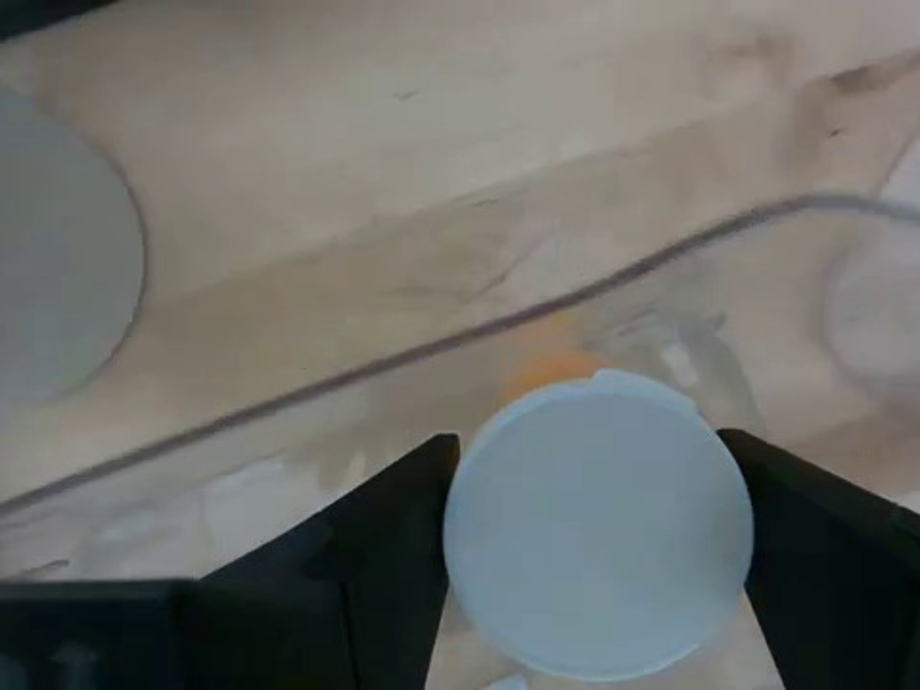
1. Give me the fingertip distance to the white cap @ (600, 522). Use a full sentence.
The white cap @ (600, 522) is located 2.6 centimeters from the end effector's fingertips.
